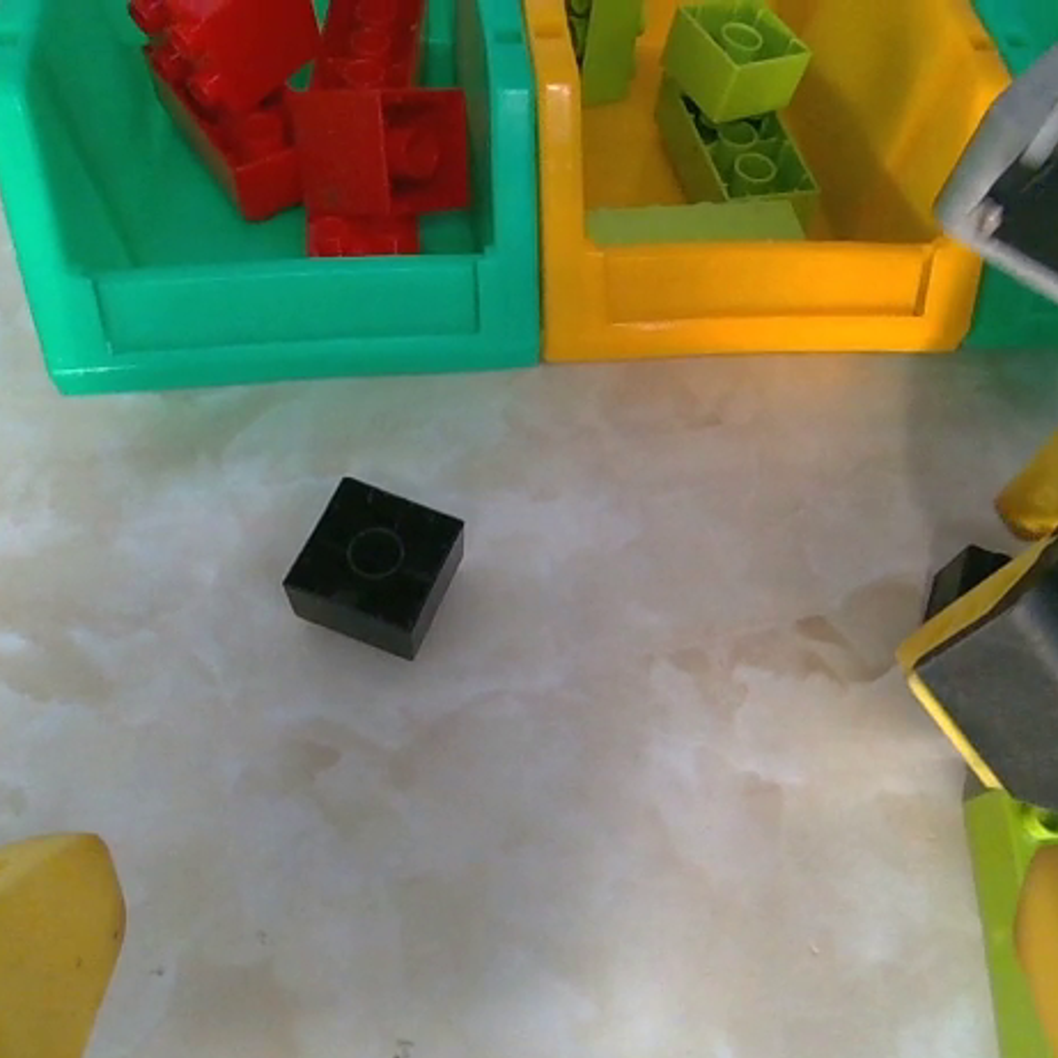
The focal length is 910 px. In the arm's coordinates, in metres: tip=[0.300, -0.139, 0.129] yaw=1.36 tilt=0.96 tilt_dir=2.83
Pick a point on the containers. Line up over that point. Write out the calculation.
Containers: pixel (737, 310)
Going straight down, the gripper lands at: (485, 971)
Offset right in the picture ~ 0.056 m
Offset up in the picture ~ 0.158 m
Picture right, in the arm's axes = (cos(yaw), sin(yaw)) = (cos(1.36), sin(1.36)) = (0.209, 0.978)
Picture up, in the arm's axes = (-sin(yaw), cos(yaw)) = (-0.978, 0.209)
Move = offset right * picture right + offset up * picture up = 0.056 * (0.209, 0.978) + 0.158 * (-0.978, 0.209) = (-0.143, 0.088) m
Goal = tip + move = (0.300, -0.139) + (-0.143, 0.088) = (0.157, -0.051) m
Distance to move = sqrt((-0.143)**2 + 0.088**2) = 0.168 m
Already lined up (within 0.02 m)? 0.168 >= 0.02, so no
